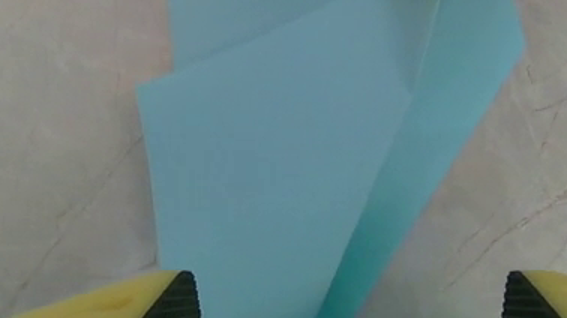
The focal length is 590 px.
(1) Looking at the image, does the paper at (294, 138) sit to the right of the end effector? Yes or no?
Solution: No.
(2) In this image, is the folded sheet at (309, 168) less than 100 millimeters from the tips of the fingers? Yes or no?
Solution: Yes.
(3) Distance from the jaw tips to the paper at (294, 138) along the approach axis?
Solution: 0.05 meters.
